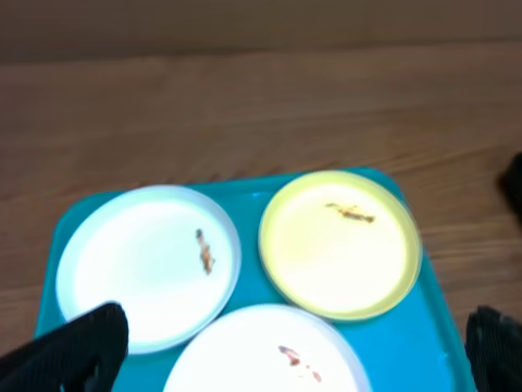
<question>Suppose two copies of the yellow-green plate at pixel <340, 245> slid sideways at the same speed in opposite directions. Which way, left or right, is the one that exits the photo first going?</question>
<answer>right</answer>
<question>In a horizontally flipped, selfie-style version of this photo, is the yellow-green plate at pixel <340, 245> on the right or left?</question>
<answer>left</answer>
